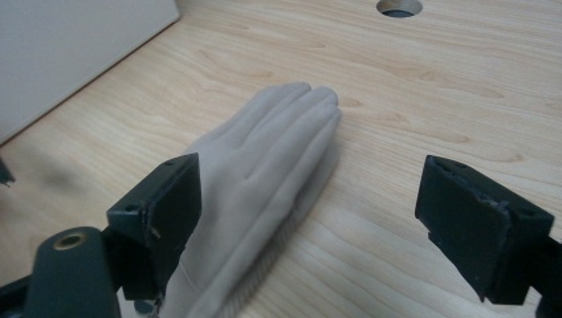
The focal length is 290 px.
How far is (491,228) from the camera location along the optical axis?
6.9 centimetres

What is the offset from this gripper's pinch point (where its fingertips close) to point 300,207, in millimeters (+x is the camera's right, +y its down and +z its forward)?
(4, 25, 75)

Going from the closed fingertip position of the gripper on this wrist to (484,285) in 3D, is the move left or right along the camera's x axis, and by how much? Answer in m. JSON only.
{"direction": "right", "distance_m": 0.043}

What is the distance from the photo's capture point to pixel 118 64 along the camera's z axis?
321mm

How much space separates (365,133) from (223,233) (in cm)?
13.2

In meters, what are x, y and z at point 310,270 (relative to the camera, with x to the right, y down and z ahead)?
(0.018, 0.067, 0.170)

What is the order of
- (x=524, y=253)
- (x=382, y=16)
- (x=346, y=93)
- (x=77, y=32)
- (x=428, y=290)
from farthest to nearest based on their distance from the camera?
(x=382, y=16) → (x=77, y=32) → (x=346, y=93) → (x=428, y=290) → (x=524, y=253)

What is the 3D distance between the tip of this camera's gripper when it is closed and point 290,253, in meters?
0.083

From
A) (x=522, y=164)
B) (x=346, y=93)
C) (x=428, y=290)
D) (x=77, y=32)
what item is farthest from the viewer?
(x=77, y=32)

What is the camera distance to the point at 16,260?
0.641 feet

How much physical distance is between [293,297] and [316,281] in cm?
1.6

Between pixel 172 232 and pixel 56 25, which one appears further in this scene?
pixel 56 25

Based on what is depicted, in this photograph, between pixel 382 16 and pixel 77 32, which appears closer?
pixel 77 32

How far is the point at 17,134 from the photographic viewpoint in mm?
270

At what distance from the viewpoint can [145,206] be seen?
6.7cm

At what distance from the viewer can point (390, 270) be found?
165 millimetres

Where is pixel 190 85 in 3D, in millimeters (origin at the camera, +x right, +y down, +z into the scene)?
(-89, -73, 285)

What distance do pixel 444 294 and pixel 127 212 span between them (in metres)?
0.165

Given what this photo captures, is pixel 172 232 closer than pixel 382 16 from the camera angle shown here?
Yes

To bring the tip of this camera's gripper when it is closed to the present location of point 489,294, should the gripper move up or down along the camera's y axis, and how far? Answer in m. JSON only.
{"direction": "down", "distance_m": 0.027}

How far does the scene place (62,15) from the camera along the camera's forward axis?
262mm

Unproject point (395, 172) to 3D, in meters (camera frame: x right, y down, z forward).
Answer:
(0.081, 0.010, 0.202)

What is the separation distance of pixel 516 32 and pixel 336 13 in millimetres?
180

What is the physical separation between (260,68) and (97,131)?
0.163 m

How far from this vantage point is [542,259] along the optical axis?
0.064m

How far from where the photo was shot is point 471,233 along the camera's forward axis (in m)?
0.075

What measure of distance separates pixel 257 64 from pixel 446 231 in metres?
0.250
